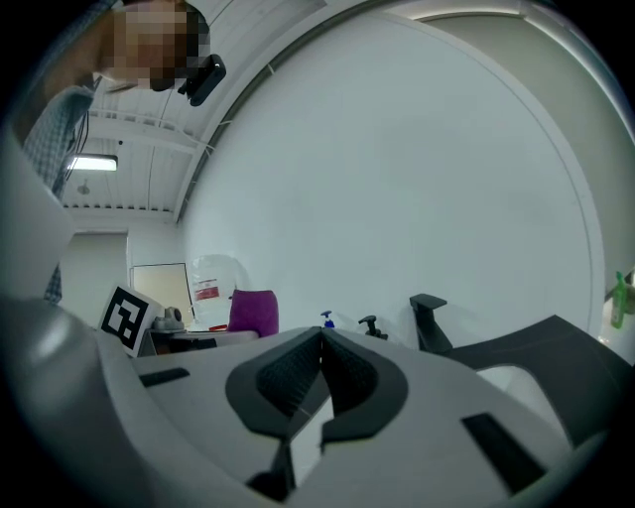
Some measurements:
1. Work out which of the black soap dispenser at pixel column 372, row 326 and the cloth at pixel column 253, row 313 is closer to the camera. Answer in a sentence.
The black soap dispenser at pixel column 372, row 326 and the cloth at pixel column 253, row 313 differ in depth, and the closer of them is the cloth.
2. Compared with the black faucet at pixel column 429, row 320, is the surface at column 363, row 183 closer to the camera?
no
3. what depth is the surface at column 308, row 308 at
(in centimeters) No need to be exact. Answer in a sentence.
The depth of the surface at column 308, row 308 is 56 centimeters.
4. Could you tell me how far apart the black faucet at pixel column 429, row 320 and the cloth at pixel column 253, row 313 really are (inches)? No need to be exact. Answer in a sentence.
In the real scene, the black faucet at pixel column 429, row 320 and the cloth at pixel column 253, row 313 are separated by 14 inches, point to point.
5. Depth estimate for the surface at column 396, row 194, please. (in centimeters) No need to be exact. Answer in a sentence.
In camera coordinates, the surface at column 396, row 194 has a depth of 38 centimeters.
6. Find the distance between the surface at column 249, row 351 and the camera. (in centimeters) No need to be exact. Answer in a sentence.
In this image, the depth of the surface at column 249, row 351 is roughly 7 centimeters.
